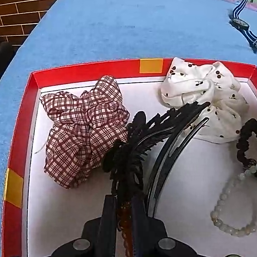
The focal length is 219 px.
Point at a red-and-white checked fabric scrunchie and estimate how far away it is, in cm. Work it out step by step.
Location: (80, 135)
Endpoints: (46, 145), (127, 119)
Apparent span = √((127 - 46)² + (145 - 119)²) = 85 px
Real span ≈ 6.5 cm
Depth = focal length · real span / apparent span = 219 · 6.5 / 85 = 16.7 cm
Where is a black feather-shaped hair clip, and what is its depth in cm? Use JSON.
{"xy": [144, 135], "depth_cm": 15.5}
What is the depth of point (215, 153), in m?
0.18
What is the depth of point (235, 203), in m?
0.16
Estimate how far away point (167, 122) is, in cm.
16.2
